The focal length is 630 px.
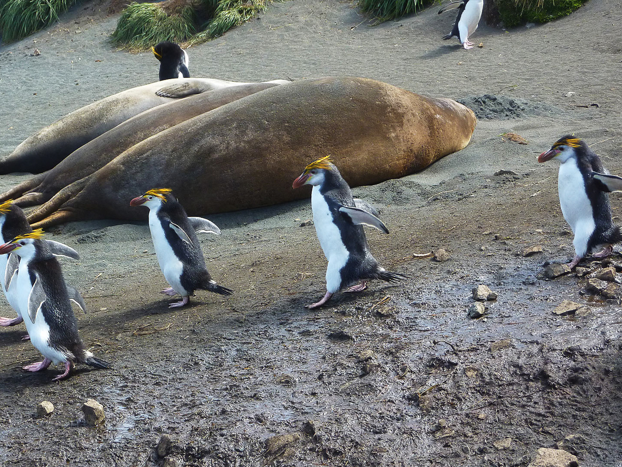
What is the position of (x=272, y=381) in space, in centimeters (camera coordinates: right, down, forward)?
(-17, 67, 285)

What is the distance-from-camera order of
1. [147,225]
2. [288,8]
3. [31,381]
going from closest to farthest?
[31,381] < [147,225] < [288,8]

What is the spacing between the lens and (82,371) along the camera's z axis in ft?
10.3

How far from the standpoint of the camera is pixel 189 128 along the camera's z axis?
591 centimetres

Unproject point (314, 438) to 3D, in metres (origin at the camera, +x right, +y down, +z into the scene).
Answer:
(0.01, 0.79, 2.44)

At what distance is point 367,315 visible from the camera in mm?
3352

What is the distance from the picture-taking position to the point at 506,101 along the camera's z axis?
7.54 meters

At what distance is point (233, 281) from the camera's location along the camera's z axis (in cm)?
421

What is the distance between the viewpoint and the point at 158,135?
605cm

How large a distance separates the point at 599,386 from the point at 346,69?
879 cm

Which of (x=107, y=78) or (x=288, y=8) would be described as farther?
(x=288, y=8)

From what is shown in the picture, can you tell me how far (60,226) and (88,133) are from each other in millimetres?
1887

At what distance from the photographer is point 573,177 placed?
3567 millimetres

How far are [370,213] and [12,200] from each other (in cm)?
420

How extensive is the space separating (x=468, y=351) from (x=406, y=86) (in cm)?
677

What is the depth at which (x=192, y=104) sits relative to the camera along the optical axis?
6.68m

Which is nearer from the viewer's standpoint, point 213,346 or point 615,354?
point 615,354

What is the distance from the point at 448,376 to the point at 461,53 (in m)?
8.86

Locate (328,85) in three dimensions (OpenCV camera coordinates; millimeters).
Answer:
(168, -1382, 5899)

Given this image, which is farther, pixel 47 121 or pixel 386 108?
pixel 47 121

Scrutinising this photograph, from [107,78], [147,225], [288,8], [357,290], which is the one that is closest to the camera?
[357,290]

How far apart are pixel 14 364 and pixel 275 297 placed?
1461 millimetres

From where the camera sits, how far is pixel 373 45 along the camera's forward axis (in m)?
11.8
